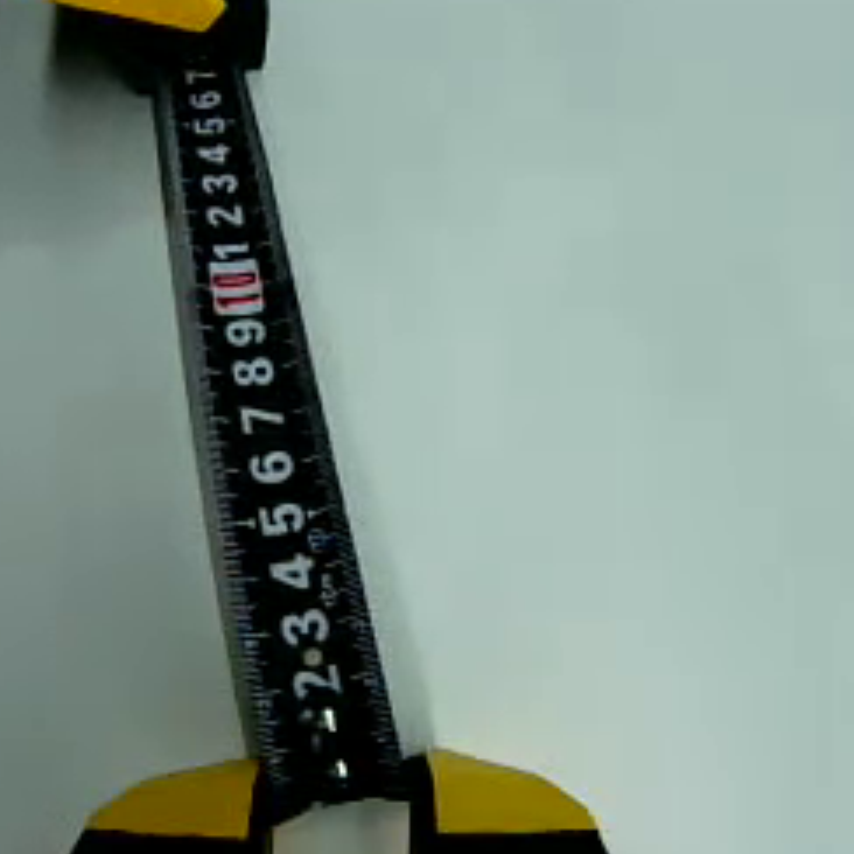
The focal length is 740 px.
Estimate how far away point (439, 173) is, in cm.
17.0
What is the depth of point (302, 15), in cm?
19.4
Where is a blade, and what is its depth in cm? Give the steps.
Pixel: (274, 484)
Opposite edges: (200, 451), (323, 423)
Span in the image = sqrt((323 - 200)**2 + (451 - 423)**2) = 126 px
Physical span ~ 2.2 cm
Distance = focal length * physical span / span in the image = 740 * 2.2 / 126 = 12.9 cm
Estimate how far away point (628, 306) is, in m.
0.15
